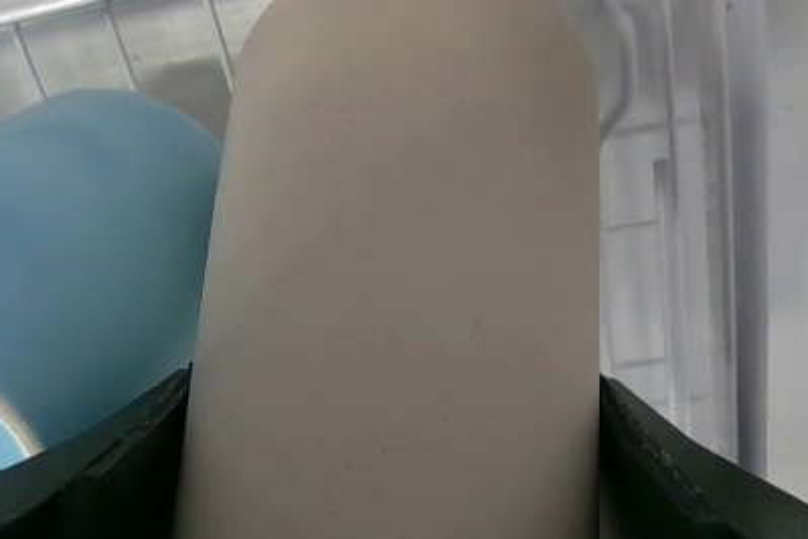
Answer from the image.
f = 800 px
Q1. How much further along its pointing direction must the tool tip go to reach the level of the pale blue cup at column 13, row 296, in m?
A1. Approx. 0.006m.

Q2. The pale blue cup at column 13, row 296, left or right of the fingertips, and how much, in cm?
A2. Around 6.8cm left.

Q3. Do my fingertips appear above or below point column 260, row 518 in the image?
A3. The fingertips appear above point column 260, row 518 in the image.

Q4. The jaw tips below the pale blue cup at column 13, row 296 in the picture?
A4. Yes.

